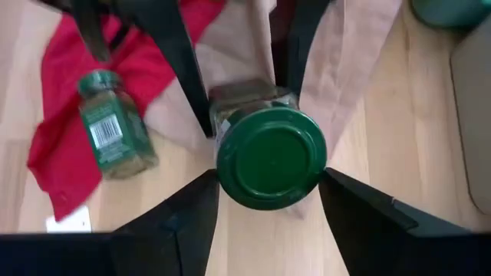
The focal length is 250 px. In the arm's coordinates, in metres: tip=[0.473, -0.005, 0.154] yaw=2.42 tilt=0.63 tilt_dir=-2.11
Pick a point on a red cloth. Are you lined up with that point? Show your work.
Red cloth: pixel (62, 164)
Going straight down, the gripper lands at: (271, 180)
Error right in the picture ≈ -0.232 m
Error up in the picture ≈ 0.030 m
Picture right, in the arm's axes = (cos(yaw), sin(yaw)) = (cos(2.42), sin(2.42)) = (-0.751, 0.661)
Picture up, in the arm's axes = (-sin(yaw), cos(yaw)) = (-0.661, -0.751)
Move = error right × picture right + error up × picture up = -0.232 × (-0.751, 0.661) + 0.030 × (-0.661, -0.751) = (0.154, -0.176) m
Goal = tip + move = (0.473, -0.005) + (0.154, -0.176) = (0.627, -0.181) m
Distance to move = √(0.154² + (-0.176)²) = 0.234 m
Lined up (within 0.02 m)? 0.234 ≥ 0.02, so no
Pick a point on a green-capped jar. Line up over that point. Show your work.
Green-capped jar: pixel (270, 142)
Going straight down, the gripper lands at: (271, 180)
Error right in the picture ≈ 0.001 m
Error up in the picture ≈ 0.013 m
Picture right, in the arm's axes = (cos(yaw), sin(yaw)) = (cos(2.42), sin(2.42)) = (-0.751, 0.661)
Picture up, in the arm's axes = (-sin(yaw), cos(yaw)) = (-0.661, -0.751)
Move = error right × picture right + error up × picture up = 0.001 × (-0.751, 0.661) + 0.013 × (-0.661, -0.751) = (-0.009, -0.009) m
Goal = tip + move = (0.473, -0.005) + (-0.009, -0.009) = (0.464, -0.014) m
Distance to move = √((-0.009)² + (-0.009)²) = 0.013 m
Lined up before moving (within 0.02 m)? 0.013 < 0.02, so yes
